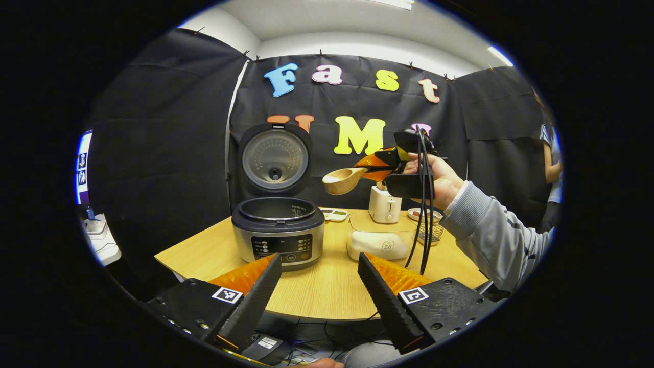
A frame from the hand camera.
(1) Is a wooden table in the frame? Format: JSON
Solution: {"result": true}
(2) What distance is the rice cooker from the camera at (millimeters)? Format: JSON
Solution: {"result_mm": 284}
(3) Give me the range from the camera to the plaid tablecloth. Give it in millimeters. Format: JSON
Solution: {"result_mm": null}
